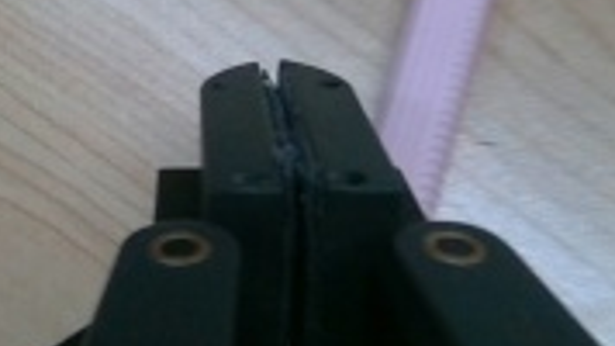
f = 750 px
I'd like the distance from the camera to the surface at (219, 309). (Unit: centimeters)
6.3 centimeters from the camera.
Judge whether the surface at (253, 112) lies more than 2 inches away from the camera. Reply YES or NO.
YES.
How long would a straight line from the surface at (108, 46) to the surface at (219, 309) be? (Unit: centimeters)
About 8.2 centimeters.
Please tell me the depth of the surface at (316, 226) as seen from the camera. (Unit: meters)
Depth: 0.078 meters.
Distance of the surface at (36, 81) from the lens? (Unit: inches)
Looks like 5.1 inches.
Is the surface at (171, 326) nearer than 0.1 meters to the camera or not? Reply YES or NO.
YES.
